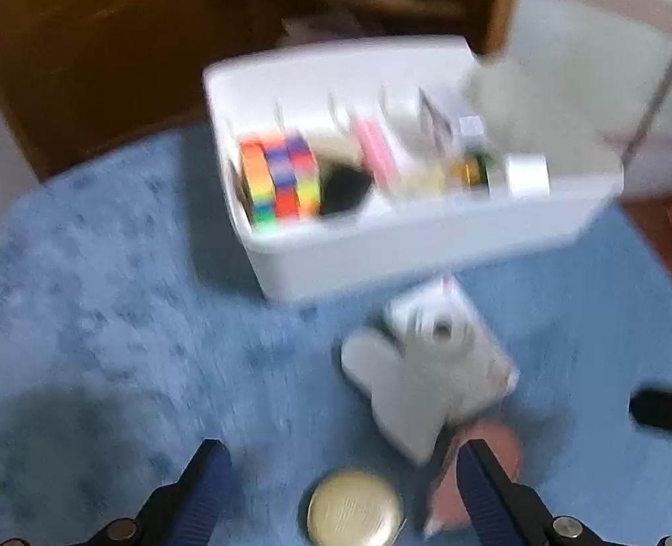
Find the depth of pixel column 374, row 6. 0.633 m
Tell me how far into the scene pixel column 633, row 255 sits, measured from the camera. 0.321 m
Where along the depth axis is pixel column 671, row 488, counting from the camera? 0.194 m
